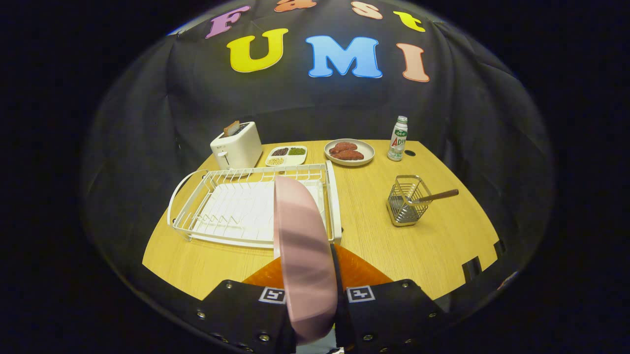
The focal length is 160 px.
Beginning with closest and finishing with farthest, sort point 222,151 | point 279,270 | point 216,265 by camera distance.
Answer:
point 279,270 → point 216,265 → point 222,151

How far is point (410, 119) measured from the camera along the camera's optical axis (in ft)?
2.357

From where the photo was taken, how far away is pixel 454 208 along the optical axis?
0.332m

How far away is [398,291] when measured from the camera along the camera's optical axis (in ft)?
0.191

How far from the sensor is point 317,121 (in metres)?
0.738

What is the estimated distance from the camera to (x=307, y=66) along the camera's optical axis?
0.549m

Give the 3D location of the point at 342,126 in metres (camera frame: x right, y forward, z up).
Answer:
(0.116, 0.758, 0.330)

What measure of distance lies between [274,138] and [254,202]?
0.498 m

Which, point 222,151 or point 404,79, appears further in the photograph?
point 404,79

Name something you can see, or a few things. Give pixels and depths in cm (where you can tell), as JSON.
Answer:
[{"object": "white toaster", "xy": [236, 145], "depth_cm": 44.5}, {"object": "orange mat", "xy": [359, 270], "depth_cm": 9.3}, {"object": "spoon", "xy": [436, 196]}, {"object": "wooden table", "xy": [443, 246], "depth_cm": 24.6}, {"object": "white wire dish rack", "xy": [221, 206]}, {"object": "small bottle", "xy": [398, 139], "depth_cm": 51.0}]

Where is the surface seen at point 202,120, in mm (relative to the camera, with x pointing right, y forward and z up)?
(-661, 658, 408)

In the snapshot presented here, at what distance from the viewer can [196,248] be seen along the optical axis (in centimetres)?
27.6

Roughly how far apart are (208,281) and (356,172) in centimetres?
54.1

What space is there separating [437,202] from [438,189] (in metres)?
0.081

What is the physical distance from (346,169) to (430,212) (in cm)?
31.3

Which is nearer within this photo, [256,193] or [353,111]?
[256,193]

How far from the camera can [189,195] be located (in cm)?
44.4

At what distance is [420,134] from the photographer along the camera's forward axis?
0.775 metres
